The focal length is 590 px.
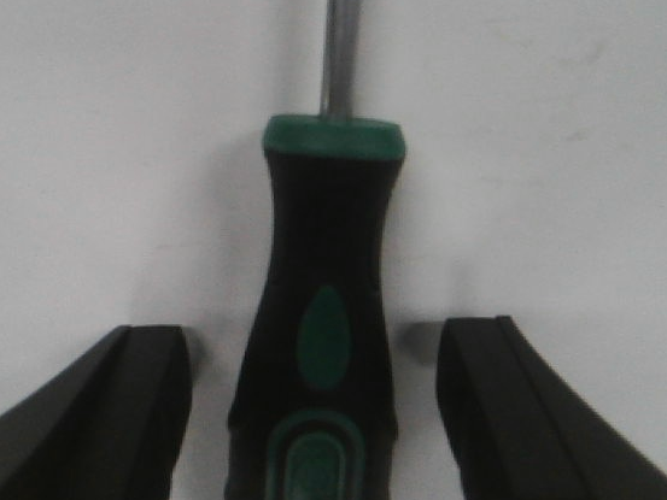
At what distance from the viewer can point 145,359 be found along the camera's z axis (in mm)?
105

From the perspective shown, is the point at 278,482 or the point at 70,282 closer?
the point at 278,482

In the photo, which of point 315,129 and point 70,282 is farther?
point 70,282

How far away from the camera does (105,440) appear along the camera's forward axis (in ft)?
0.276

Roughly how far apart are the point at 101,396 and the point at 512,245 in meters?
0.088

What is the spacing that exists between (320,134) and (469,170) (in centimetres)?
4.1

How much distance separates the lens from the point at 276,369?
0.344 ft

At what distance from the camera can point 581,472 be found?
0.074 metres

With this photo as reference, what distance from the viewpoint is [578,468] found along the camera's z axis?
7.5 centimetres

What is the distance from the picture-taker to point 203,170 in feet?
0.403

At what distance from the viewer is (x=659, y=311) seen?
5.49 inches

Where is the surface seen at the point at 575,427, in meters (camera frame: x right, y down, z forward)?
(0.032, 0.024, 0.083)

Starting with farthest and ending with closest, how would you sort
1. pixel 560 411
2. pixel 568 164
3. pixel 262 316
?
pixel 568 164, pixel 262 316, pixel 560 411

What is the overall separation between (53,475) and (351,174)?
0.062 meters

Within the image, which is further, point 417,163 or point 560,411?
point 417,163

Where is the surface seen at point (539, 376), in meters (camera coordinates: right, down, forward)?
(0.032, 0.020, 0.096)

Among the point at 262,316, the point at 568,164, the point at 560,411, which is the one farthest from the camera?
the point at 568,164

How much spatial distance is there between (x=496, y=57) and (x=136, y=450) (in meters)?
0.097

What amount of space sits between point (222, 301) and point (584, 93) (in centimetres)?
8.8

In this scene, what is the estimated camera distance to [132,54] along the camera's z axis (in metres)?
0.115

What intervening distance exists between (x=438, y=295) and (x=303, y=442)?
4.7 centimetres

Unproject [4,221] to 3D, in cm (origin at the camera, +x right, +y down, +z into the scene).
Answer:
(-6.9, -0.6, 12.3)

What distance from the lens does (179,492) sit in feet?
0.468
